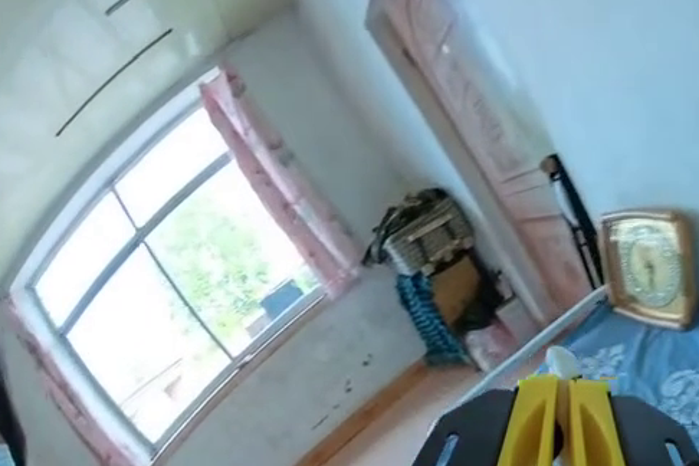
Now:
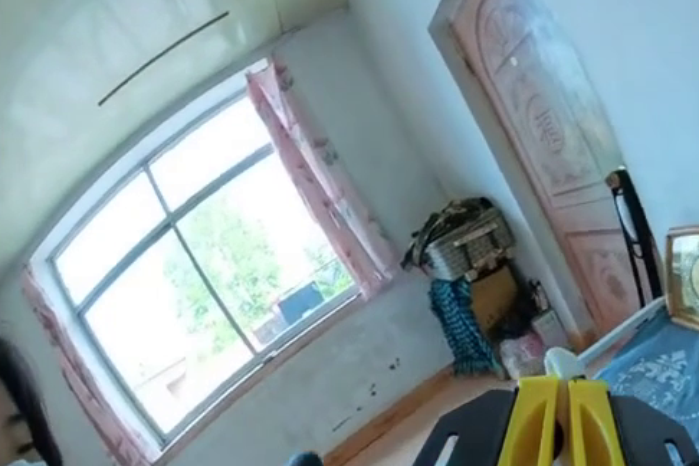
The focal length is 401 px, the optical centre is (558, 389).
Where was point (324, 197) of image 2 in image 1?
[283, 200]
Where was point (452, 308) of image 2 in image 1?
[416, 302]
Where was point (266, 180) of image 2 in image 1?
[231, 186]
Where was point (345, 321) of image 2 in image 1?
[315, 321]
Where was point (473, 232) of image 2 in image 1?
[428, 224]
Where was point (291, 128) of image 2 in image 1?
[246, 134]
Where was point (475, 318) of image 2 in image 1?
[438, 311]
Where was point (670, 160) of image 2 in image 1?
[598, 140]
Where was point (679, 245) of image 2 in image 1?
[615, 230]
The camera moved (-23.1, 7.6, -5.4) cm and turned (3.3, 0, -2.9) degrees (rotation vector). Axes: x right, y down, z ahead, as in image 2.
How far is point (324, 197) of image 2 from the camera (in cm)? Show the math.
Match in image 1: (283, 200)
Lens distortion: too large to triangulate
Depth by eye ≈ 274.0 cm
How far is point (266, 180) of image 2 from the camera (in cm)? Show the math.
Match in image 1: (231, 186)
Lens distortion: too large to triangulate
Depth by eye ≈ 267.7 cm
